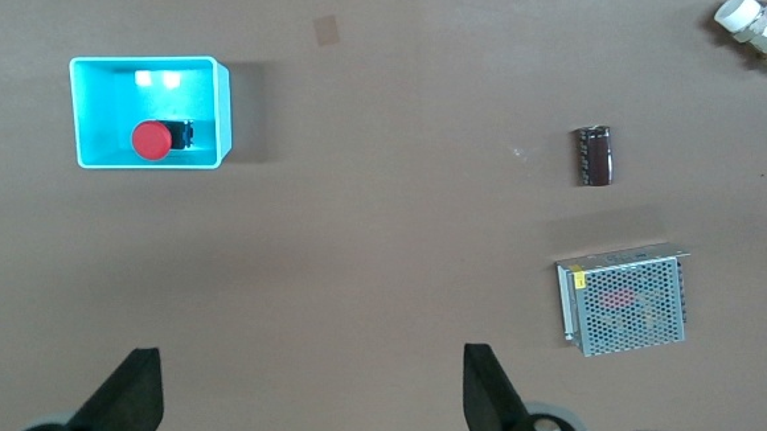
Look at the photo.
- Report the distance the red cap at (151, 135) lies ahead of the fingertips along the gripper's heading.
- Approx. 33.6cm.
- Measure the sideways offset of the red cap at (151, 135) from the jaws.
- 18.0cm left.
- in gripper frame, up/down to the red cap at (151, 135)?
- 6.1cm up.
